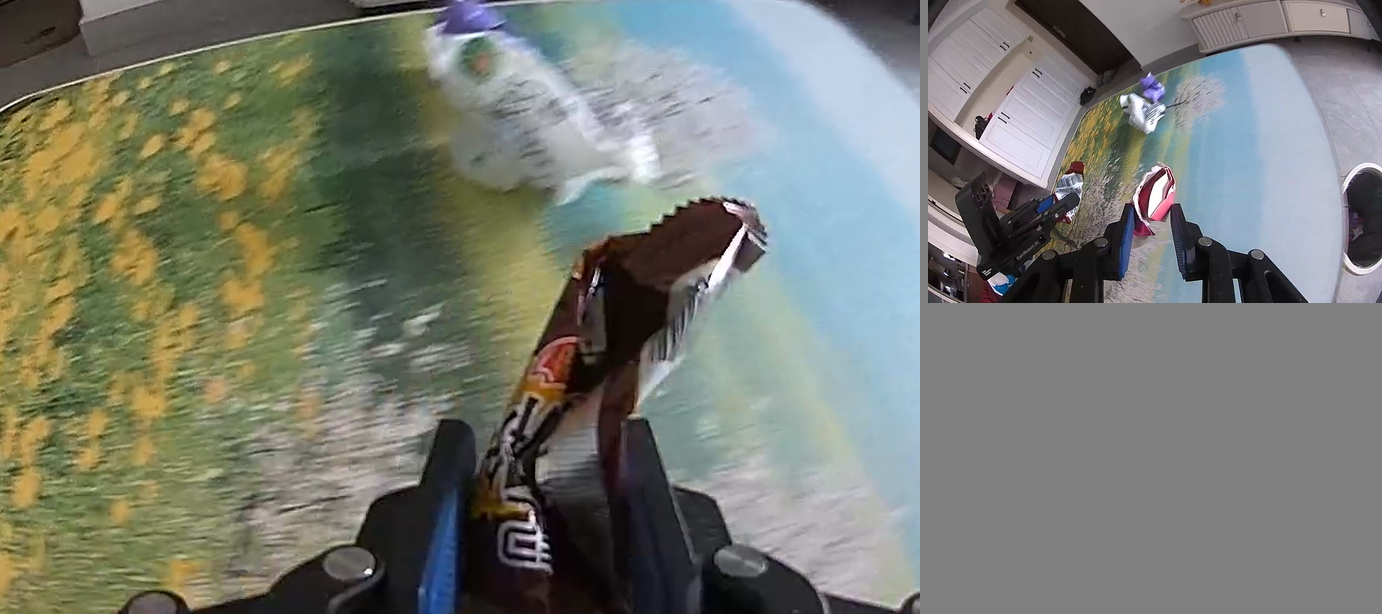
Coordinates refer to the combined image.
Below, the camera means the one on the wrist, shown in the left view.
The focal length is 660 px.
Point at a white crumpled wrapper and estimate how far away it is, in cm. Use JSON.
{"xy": [524, 113], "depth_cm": 24.1}
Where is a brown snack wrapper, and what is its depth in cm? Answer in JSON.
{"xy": [609, 328], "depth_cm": 11.4}
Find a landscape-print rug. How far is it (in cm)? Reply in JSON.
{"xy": [126, 295], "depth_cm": 22.0}
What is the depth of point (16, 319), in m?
0.206
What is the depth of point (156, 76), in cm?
31.8
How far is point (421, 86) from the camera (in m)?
0.318
